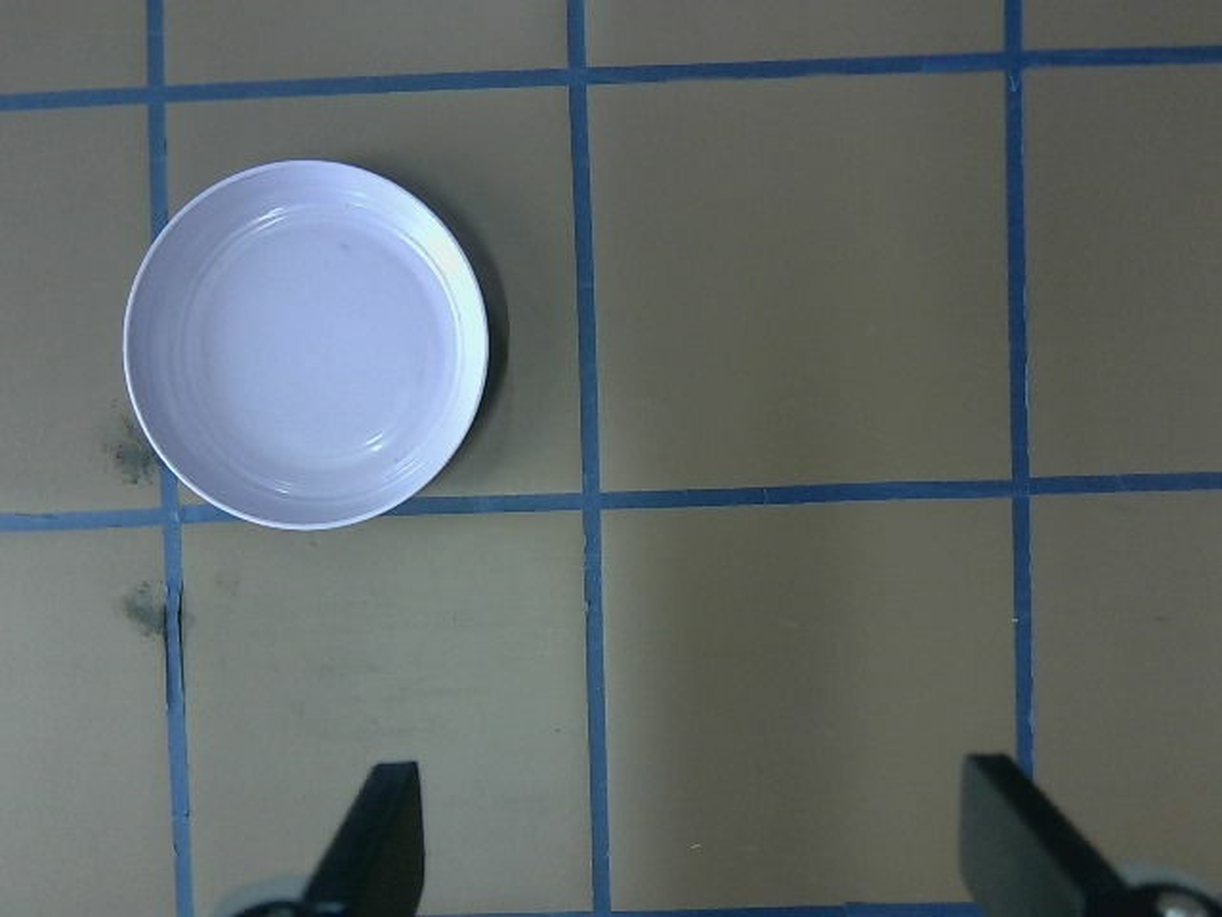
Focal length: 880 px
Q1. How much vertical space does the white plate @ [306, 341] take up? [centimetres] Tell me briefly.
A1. It's 2.3cm tall.

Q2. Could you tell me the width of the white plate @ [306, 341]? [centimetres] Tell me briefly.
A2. Best guess: 19.6cm.

